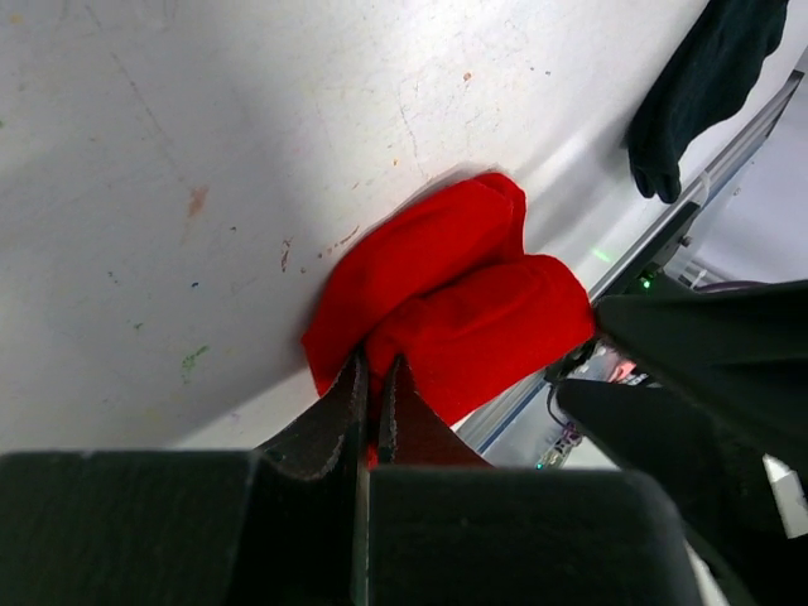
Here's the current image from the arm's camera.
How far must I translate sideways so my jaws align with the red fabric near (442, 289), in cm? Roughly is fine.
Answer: right by 2 cm
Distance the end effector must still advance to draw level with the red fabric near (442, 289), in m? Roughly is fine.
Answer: 0.02 m
